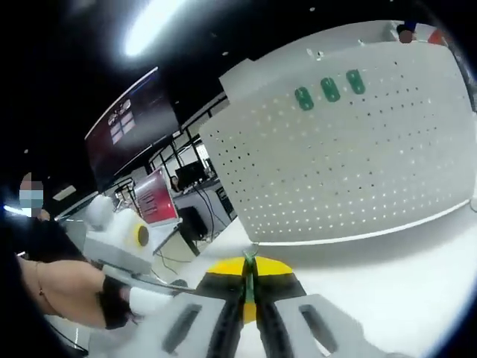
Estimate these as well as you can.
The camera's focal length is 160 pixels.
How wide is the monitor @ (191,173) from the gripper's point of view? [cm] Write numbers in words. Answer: Thirty-eight centimetres
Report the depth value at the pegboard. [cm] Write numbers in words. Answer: Twenty-two centimetres
